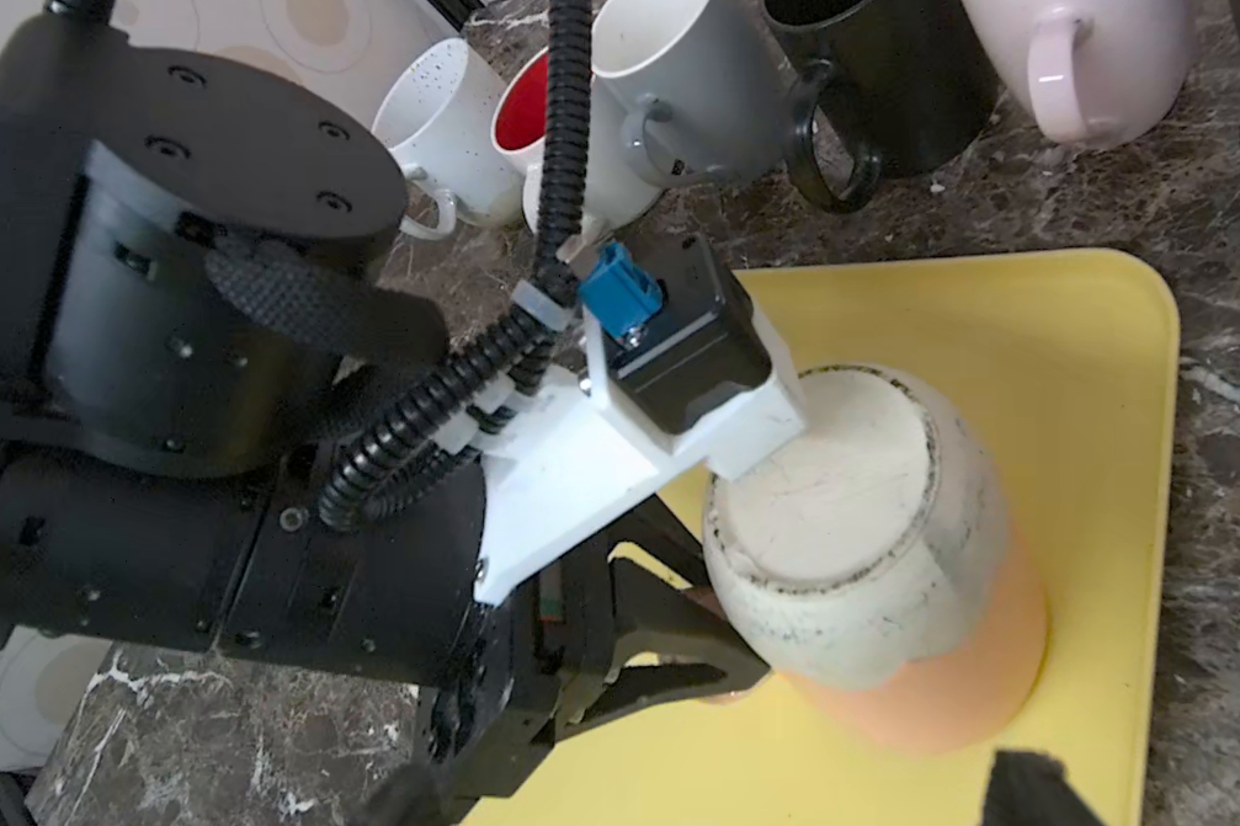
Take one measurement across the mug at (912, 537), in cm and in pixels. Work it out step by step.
Actual span ≈ 7.8 cm
Edges: (796, 682), (986, 447)
Span in pixels = √((986 - 796)² + (682 - 447)²) = 302 px
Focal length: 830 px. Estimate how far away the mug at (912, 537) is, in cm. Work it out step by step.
Depth = focal length × actual span / span in pixels = 830 × 7.8 / 302 = 21.4 cm
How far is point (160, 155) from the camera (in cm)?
13.6
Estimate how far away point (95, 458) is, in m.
0.170
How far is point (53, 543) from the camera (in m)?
0.167
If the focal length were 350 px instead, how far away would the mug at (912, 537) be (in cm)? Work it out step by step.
Depth = focal length × actual span / span in pixels = 350 × 7.8 / 302 = 9.0 cm
